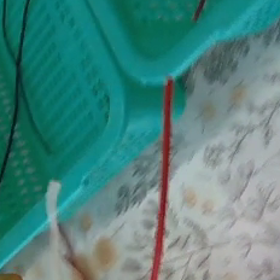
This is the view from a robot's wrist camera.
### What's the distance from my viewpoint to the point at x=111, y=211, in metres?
About 0.435 metres.

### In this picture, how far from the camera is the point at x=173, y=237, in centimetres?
I'd estimate 38.3 centimetres.

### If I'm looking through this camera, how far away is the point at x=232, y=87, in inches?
Depth: 13.2 inches.

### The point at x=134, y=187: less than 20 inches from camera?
Yes

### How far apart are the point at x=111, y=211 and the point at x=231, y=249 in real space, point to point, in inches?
It's about 5.2 inches.

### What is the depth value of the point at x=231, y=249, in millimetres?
About 342 millimetres.

